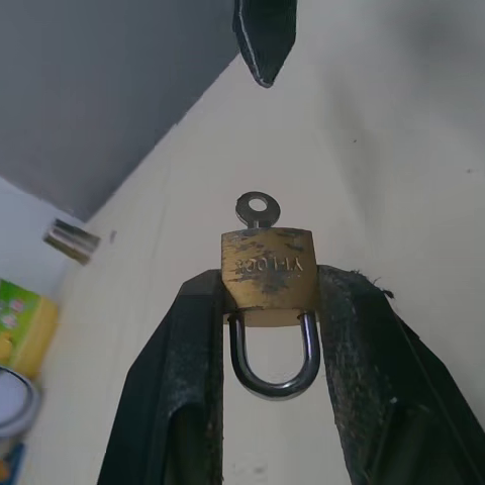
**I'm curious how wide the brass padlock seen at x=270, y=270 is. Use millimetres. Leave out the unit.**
21

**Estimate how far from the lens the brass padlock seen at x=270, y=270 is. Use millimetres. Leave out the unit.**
93

